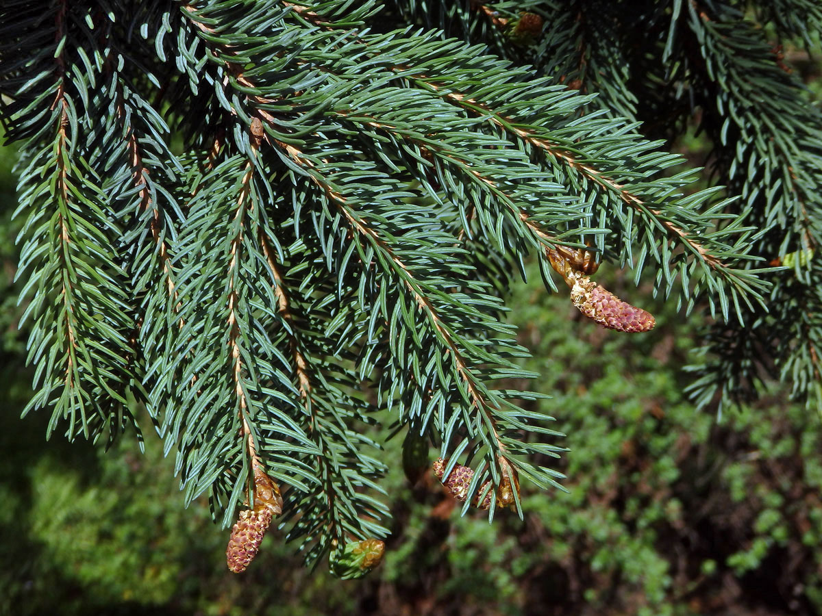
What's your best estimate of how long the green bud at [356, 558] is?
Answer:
0.018 m
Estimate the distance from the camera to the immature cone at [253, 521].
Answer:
0.241 m
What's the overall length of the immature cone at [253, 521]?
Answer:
0.028 m
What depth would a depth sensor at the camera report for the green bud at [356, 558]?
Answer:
0.272 m
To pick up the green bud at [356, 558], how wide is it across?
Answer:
0.011 m
